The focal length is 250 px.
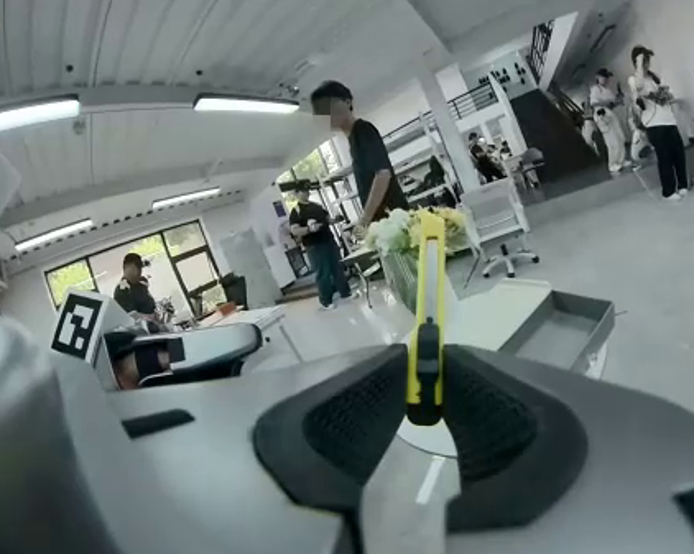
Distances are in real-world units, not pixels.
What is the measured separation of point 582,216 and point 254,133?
476.8cm

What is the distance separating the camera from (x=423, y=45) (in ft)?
7.137

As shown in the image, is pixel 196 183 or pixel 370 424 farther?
pixel 196 183

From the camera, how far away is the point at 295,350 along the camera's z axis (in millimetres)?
1252

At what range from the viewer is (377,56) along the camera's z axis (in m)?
2.326

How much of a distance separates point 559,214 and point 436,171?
181.1cm

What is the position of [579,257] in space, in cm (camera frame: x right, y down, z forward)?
(189.5, -7.6, 146.7)

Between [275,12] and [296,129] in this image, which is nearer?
[275,12]

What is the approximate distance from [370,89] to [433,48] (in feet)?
3.799

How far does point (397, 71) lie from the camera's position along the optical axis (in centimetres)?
275.0

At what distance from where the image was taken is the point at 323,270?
3.487m

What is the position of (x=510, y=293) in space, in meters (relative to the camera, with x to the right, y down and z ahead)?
(0.352, 0.050, 0.469)

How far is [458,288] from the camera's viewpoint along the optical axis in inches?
89.64

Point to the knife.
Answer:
(426,314)

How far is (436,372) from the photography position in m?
0.105

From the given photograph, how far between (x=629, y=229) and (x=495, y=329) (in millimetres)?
2353

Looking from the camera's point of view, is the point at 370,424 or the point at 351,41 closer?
the point at 370,424

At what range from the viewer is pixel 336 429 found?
0.258 feet

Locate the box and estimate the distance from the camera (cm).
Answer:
(559, 327), 37.0 cm
